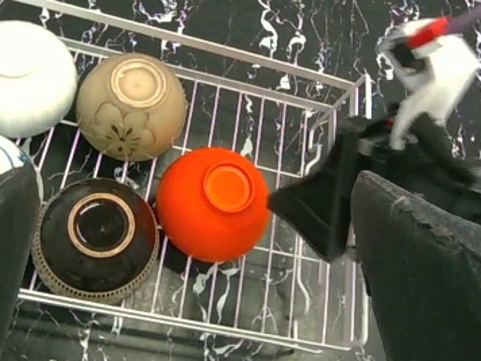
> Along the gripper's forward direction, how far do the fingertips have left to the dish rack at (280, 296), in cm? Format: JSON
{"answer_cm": 12.2}
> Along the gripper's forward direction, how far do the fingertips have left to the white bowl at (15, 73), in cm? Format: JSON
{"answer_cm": 24.0}
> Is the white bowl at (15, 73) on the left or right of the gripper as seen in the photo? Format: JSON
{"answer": "left"}
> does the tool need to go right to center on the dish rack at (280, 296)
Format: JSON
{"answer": true}
